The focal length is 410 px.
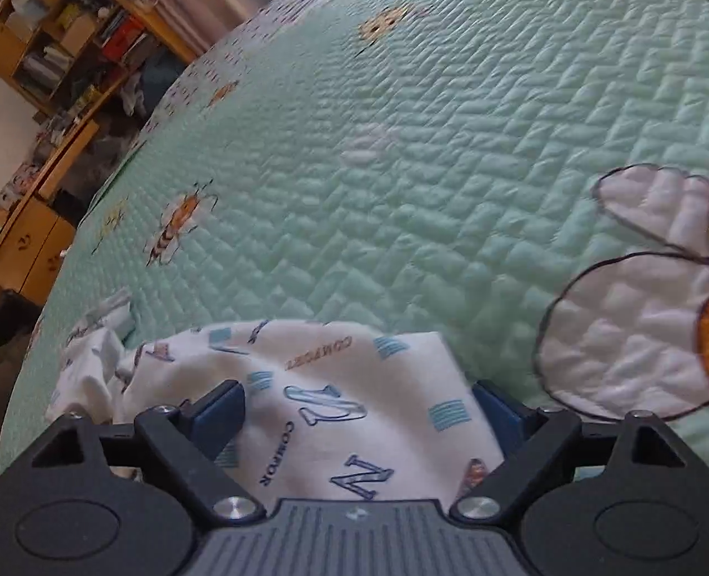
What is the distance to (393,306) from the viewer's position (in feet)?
0.620

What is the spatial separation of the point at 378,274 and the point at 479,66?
0.583 ft

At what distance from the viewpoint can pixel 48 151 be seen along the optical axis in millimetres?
1747

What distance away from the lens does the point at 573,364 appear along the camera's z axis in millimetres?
126

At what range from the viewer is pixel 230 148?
464 millimetres

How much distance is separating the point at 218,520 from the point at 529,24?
348 millimetres

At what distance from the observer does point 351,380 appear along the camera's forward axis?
0.130 metres

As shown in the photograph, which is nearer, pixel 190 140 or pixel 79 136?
pixel 190 140

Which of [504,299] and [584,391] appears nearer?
[584,391]

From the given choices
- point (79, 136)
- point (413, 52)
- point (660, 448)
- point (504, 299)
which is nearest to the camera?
point (660, 448)

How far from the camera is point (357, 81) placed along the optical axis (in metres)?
0.356

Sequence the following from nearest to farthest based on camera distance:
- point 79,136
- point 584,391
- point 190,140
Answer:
point 584,391
point 190,140
point 79,136

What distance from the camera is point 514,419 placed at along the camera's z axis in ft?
0.314

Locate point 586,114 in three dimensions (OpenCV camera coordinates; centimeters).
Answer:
(12.0, -9.0, 17.8)

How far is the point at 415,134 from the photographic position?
25.3 cm

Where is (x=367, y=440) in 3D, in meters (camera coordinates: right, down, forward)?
(0.004, 0.044, 0.116)

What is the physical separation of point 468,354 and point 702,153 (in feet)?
0.456

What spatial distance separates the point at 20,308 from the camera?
3.482 ft

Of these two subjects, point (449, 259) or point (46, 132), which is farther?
point (46, 132)

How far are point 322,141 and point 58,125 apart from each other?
93.96 inches

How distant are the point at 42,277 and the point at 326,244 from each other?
5.172 feet

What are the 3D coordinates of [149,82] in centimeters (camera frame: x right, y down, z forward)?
(-115.3, -115.3, 192.2)

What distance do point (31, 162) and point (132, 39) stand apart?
91.1cm
